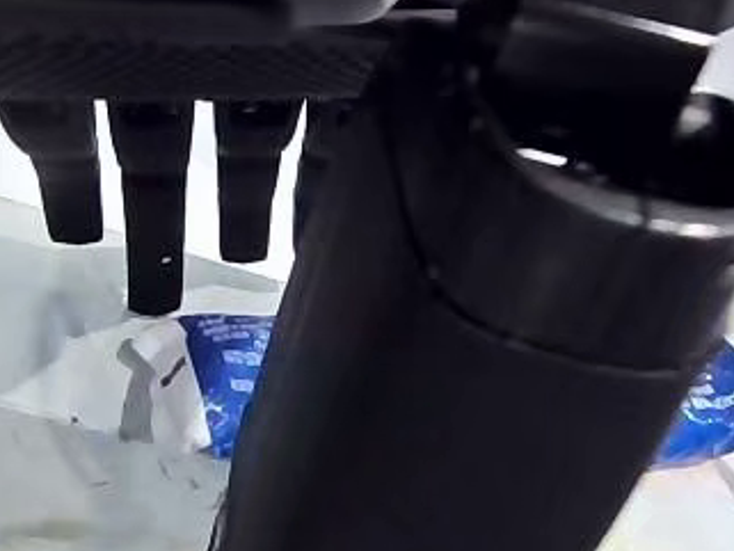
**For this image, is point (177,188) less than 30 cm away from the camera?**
yes

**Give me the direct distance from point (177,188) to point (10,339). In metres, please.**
approximately 0.079 m

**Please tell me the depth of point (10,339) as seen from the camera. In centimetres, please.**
approximately 17.4 cm

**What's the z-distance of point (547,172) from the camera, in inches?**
approximately 1.8 in

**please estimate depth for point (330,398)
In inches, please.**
approximately 2.2 in

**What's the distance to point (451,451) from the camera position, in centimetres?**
approximately 5.5 cm

